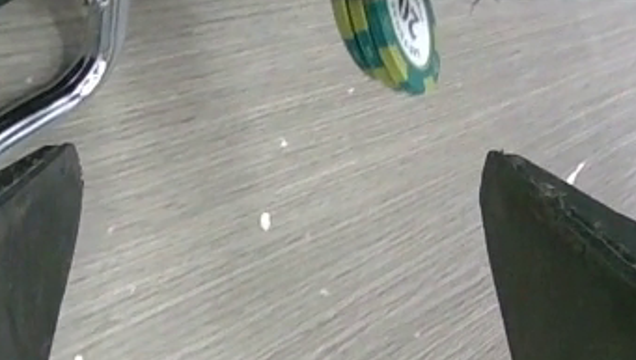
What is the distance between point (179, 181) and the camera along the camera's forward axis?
257 mm

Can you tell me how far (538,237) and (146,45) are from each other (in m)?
0.16

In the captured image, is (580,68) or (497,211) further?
(580,68)

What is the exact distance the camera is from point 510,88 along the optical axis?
0.41 m

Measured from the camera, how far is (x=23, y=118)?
0.21 meters

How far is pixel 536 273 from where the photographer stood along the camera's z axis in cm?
12.2

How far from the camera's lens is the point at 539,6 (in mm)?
448

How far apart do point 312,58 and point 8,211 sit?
0.667 ft

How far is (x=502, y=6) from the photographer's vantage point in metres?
0.42

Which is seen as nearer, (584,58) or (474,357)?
(474,357)

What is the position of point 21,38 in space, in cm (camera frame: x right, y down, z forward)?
(-8.3, -4.0, 22.0)

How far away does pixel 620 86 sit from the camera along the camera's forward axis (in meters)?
0.52

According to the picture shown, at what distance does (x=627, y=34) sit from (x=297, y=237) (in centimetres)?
34.3

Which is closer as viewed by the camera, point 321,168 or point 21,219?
point 21,219

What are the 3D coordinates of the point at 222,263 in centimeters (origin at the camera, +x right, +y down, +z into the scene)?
(-3.1, 2.7, 26.7)

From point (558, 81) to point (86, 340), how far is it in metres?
0.32

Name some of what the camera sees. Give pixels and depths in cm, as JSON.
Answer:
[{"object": "silver handle", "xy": [45, 101], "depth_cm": 21.5}, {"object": "held chips", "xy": [387, 41], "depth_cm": 17.9}]

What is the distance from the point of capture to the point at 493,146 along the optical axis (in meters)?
0.40
